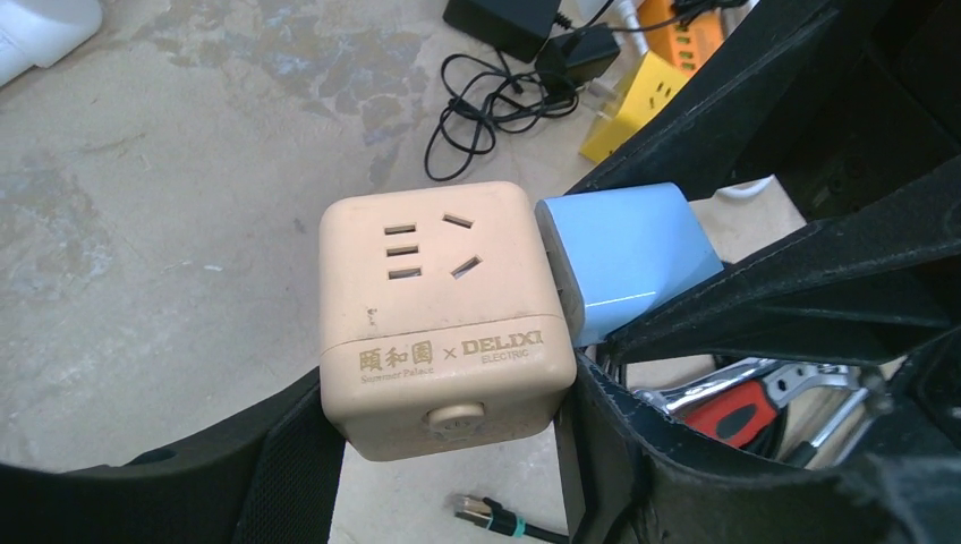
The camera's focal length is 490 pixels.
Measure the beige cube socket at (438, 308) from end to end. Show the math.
Actual span ≈ 6.9 cm
Endpoints: (424, 189), (456, 448)
Apparent span = √((456 − 424)² + (448 − 189)²) = 261 px
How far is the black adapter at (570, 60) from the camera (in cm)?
32.5
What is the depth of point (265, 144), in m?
0.299
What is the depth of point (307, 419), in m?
0.102
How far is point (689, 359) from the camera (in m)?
0.349
